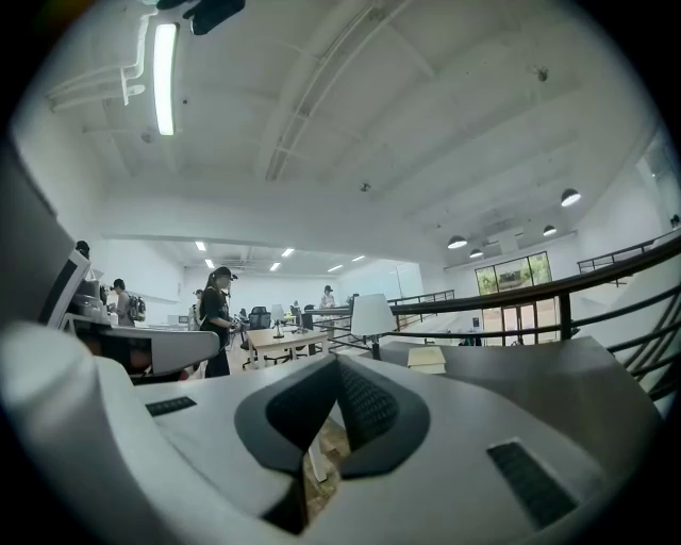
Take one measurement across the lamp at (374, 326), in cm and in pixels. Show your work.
True size ≈ 18.6 cm
Opposite edges: (351, 326), (394, 326)
Size in pixels = 394 - 351 = 43 px
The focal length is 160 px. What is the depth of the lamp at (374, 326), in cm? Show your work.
Depth = focal length · true size / size in pixels = 160 · 18.6 / 43 = 69.2 cm
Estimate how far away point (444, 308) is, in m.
0.878
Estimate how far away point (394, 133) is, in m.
2.090
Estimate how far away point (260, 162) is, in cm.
220.6
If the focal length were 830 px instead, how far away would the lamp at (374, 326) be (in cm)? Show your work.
Depth = focal length · true size / size in pixels = 830 · 18.6 / 43 = 359.0 cm
